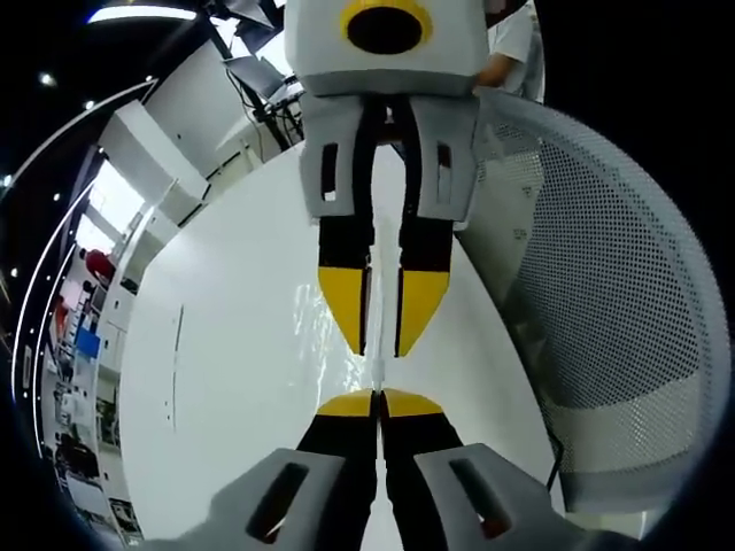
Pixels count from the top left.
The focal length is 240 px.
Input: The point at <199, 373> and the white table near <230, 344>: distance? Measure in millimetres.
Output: about 102 millimetres
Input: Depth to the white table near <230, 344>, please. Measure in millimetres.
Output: about 327 millimetres
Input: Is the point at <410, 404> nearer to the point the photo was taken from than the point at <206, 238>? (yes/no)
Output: yes
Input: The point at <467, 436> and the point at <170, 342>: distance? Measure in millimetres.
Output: about 602 millimetres
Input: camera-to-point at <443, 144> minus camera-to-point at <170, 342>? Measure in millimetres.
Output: about -312 millimetres
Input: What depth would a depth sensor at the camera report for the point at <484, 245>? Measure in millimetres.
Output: about 269 millimetres
